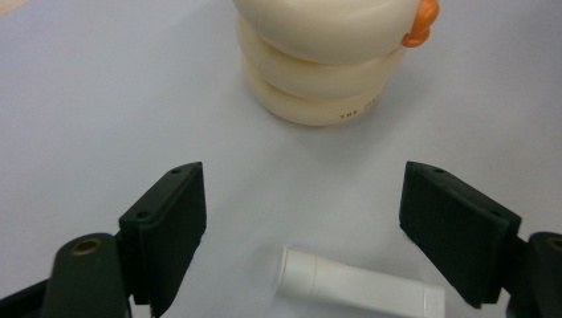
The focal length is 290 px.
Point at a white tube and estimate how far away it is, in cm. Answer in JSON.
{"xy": [317, 278], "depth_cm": 15.0}
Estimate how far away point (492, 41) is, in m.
0.23
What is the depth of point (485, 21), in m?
0.24
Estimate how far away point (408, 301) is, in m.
0.15
